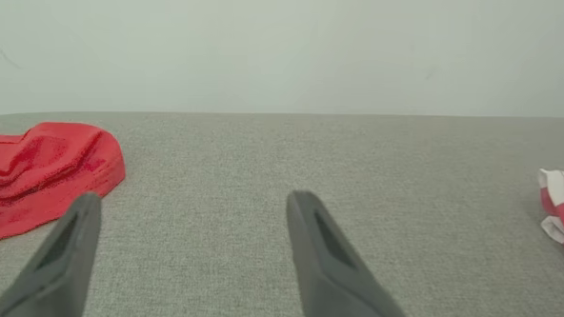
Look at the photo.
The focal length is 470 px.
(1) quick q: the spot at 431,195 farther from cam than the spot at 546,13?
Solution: Nope
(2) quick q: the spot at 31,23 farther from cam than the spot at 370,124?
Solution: Yep
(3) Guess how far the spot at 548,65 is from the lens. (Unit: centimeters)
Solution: 69.0
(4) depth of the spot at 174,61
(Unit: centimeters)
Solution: 62.4
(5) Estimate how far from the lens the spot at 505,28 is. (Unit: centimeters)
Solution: 66.2
